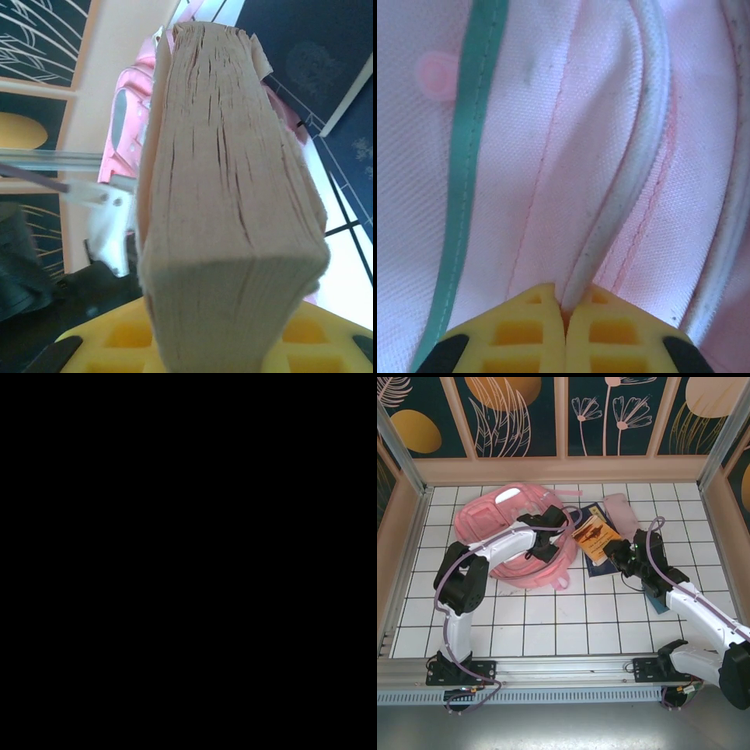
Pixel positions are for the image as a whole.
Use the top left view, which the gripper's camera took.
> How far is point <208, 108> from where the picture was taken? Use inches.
Looks like 2.7 inches.
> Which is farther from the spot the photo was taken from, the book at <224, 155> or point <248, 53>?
Point <248, 53> is further away.
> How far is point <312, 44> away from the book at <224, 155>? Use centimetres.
Straight line: 23.1 centimetres.
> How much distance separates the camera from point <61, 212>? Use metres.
About 0.825 metres from the camera.
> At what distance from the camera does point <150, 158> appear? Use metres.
About 0.061 metres.
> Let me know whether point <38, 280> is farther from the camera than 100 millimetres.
yes
